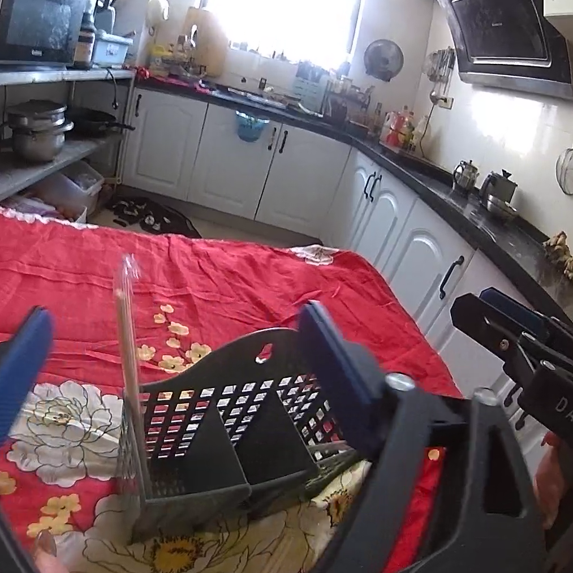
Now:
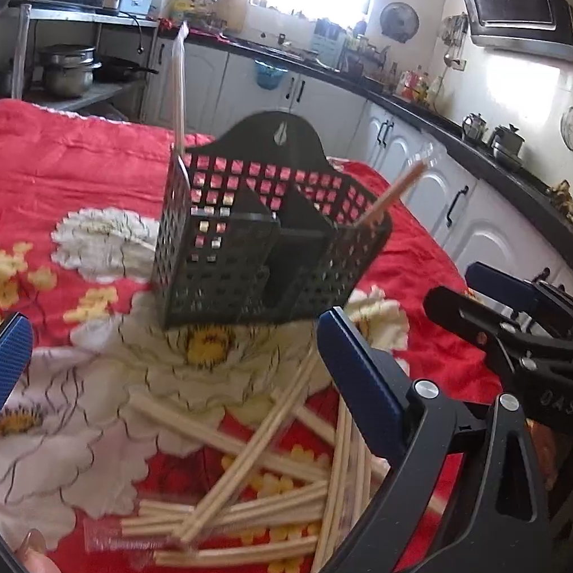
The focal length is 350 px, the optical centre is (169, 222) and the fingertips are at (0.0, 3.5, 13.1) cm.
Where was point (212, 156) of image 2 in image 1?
[176, 391]
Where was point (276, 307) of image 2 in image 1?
[249, 508]
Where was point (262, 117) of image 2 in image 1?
[244, 341]
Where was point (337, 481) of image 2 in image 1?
out of view
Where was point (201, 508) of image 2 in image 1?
out of view
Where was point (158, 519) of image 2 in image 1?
out of view
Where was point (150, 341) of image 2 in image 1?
[116, 558]
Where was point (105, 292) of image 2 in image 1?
[67, 501]
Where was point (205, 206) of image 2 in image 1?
[162, 446]
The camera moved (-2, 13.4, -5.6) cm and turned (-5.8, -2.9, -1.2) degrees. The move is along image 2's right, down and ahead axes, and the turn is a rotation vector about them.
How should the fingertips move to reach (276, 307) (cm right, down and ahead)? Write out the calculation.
In image 1: (249, 508)
Lens distortion: too large to triangulate
Depth ≈ 27.1 cm
Right of the camera ≈ 8.7 cm
Down from the camera ≈ 7.0 cm
Offset = (right, down, depth) - fingertips = (8.7, 7.0, 27.1) - (0.0, 3.5, 13.1) = (8.7, 3.5, 14.0) cm
Would the fingertips close on that exact spot? no
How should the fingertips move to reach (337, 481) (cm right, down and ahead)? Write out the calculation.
In image 1: out of view, so can't triangulate
Depth ≈ 15.3 cm
Right of the camera ≈ 10.4 cm
Down from the camera ≈ 16.1 cm
Offset = (right, down, depth) - fingertips = (10.4, 16.1, 15.3) - (0.0, 3.5, 13.1) = (10.4, 12.6, 2.2) cm
Would the fingertips close on that exact spot? no
